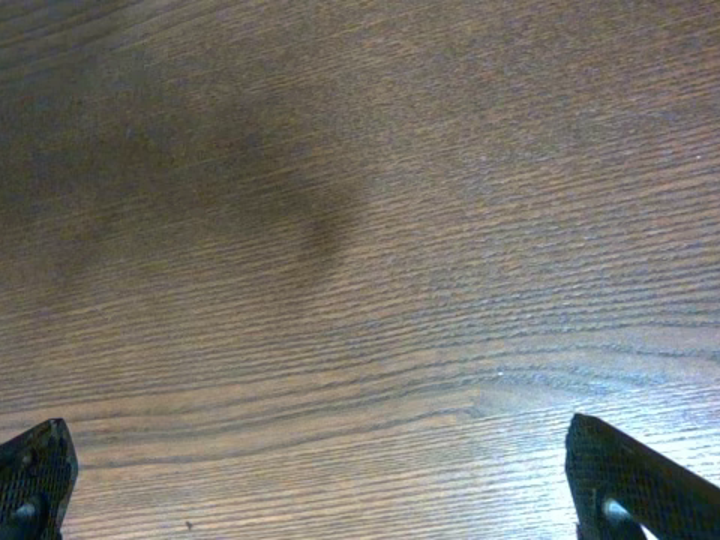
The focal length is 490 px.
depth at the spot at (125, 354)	7.4 inches
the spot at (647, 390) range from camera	7.1 inches
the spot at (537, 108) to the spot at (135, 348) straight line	7.0 inches
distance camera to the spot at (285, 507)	7.3 inches
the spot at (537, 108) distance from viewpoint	7.1 inches
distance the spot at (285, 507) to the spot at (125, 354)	3.4 inches
